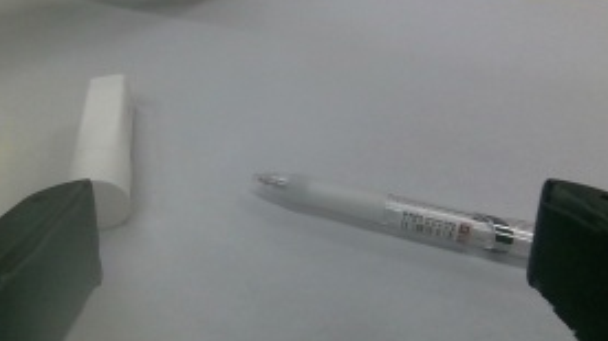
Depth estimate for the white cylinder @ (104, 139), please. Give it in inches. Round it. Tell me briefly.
The camera is separated from the white cylinder @ (104, 139) by 8 in.
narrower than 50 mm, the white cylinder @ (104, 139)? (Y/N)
Y
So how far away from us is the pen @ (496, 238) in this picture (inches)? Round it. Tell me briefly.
In camera coordinates, the pen @ (496, 238) has a depth of 6 in.
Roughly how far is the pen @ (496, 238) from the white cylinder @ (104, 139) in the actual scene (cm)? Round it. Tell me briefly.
distance from the pen @ (496, 238) to the white cylinder @ (104, 139) is roughly 15 cm
